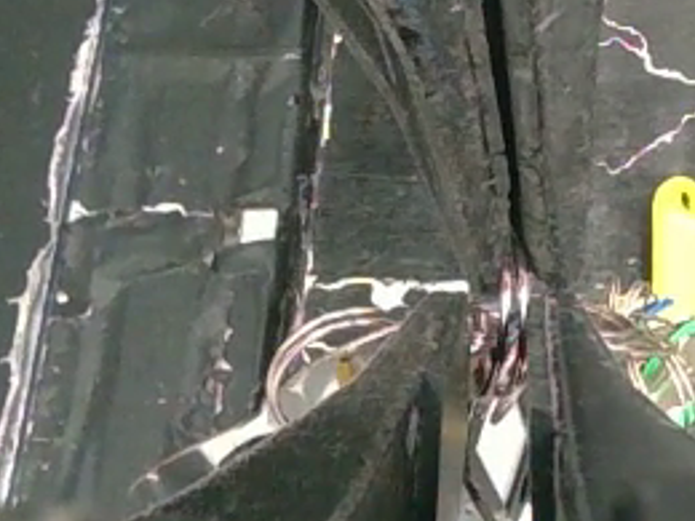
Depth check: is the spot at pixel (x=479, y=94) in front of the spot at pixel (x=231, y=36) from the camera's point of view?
Yes.

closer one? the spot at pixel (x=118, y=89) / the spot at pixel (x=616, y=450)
Pretty sure it's the spot at pixel (x=616, y=450).

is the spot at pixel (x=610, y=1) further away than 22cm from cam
Yes.

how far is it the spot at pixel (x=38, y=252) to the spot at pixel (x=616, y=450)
About 27.3cm.

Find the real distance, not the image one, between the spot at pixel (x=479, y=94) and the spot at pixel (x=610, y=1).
Somewhere around 21.8cm.

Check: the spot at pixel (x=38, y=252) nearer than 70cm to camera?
Yes.

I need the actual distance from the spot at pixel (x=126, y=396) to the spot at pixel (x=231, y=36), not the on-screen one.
10.9cm or so.

